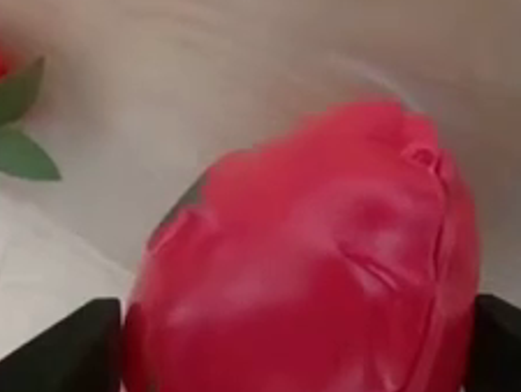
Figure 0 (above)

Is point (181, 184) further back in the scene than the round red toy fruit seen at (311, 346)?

yes

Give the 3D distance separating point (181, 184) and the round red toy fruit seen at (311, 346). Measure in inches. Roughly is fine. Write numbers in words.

two inches

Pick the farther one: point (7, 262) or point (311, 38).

point (7, 262)

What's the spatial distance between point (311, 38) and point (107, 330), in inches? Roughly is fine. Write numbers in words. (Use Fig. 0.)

two inches

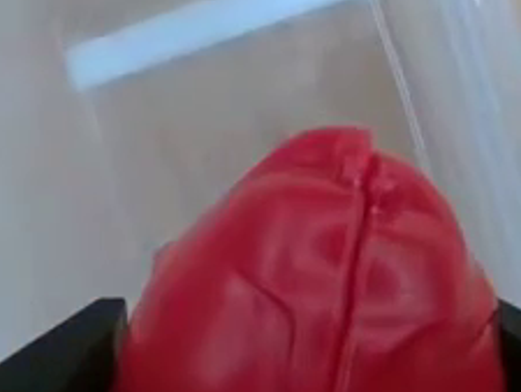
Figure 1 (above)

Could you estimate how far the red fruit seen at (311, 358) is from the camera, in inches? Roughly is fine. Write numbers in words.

three inches

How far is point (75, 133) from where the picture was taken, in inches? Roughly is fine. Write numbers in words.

eight inches

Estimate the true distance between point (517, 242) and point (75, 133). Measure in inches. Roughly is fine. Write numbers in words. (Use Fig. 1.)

five inches

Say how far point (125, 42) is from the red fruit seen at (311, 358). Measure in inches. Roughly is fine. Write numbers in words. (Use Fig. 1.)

six inches

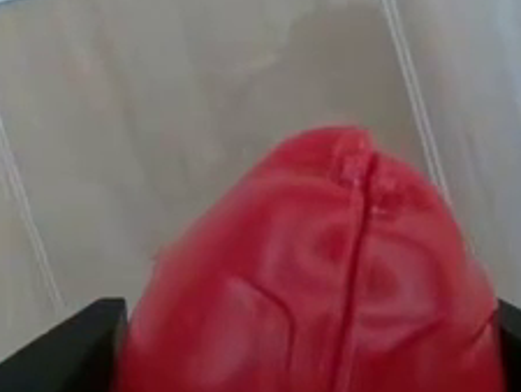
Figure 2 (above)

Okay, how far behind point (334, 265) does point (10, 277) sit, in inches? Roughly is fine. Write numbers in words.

three inches

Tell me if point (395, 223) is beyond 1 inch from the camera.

yes

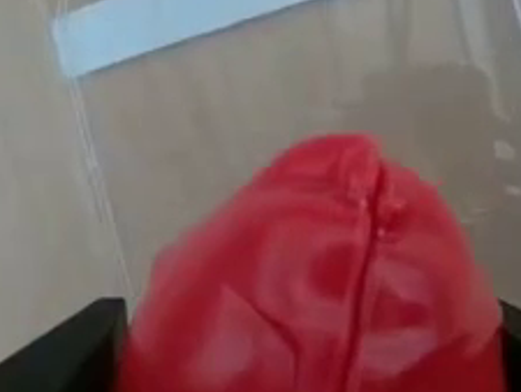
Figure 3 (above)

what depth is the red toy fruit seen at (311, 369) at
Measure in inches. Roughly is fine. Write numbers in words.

three inches

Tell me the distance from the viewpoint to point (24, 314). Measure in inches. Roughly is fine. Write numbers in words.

six inches

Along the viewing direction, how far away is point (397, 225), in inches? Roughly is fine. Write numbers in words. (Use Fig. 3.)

three inches

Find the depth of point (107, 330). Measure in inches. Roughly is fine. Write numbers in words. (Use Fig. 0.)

four inches

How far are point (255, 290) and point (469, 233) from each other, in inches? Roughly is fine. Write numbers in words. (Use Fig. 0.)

one inch

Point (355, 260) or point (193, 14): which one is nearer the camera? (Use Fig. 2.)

point (355, 260)

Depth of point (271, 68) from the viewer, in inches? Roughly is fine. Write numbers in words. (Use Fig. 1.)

seven inches

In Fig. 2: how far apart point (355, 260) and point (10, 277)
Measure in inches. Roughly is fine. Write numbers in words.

four inches

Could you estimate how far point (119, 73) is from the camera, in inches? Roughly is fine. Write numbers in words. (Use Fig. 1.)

eight inches

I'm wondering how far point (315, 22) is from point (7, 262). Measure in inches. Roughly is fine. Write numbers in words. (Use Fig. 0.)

three inches

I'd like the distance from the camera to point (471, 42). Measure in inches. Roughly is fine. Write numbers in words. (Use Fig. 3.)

five inches

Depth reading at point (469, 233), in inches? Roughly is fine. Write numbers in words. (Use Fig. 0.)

four inches

